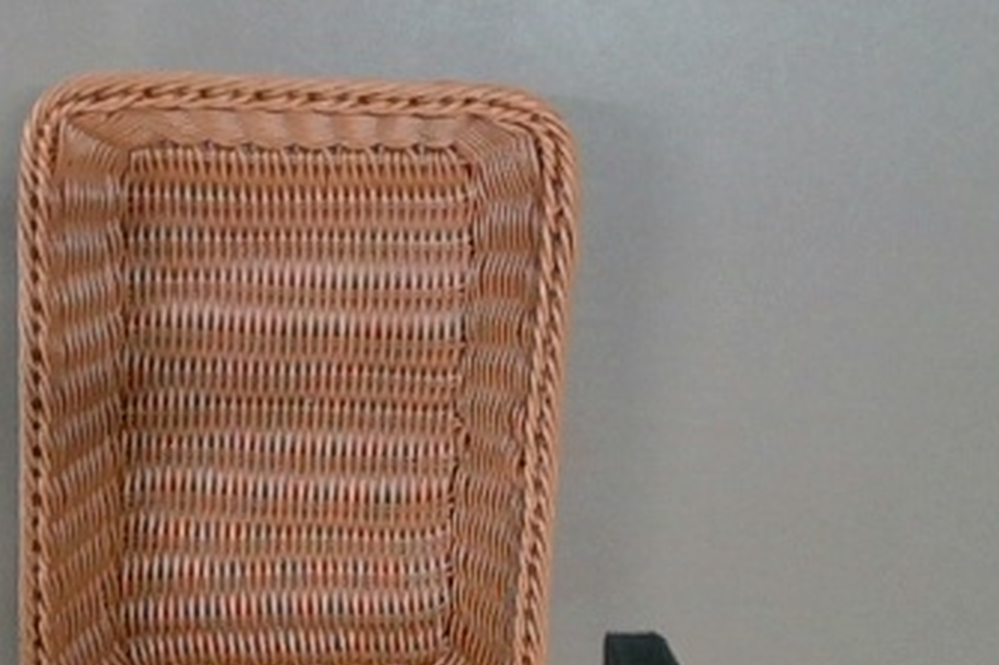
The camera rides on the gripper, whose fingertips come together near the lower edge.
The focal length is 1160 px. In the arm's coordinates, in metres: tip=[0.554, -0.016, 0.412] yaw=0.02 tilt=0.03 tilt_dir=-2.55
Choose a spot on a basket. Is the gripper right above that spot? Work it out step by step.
Basket: at (290, 415)
Going straight down, the gripper lands at: (333, 251)
Error right in the image ≈ -0.023 m
Error up in the image ≈ -0.083 m
Image right, in the arm's axes = (cos(yaw), sin(yaw)) = (cos(0.02), sin(0.02)) = (1.000, 0.020)
Image up, in the arm's axes = (-sin(yaw), cos(yaw)) = (-0.020, 1.000)
Move = error right × image right + error up × image up = -0.023 × (1.000, 0.020) + (-0.083) × (-0.020, 1.000) = (-0.021, -0.083) m
New position = tip + move = (0.554, -0.016) + (-0.021, -0.083) = (0.533, -0.099) m
Distance to move = √((-0.021)² + (-0.083)²) = 0.086 m
Lined up (within 0.02 m)? 0.086 ≥ 0.02, so no
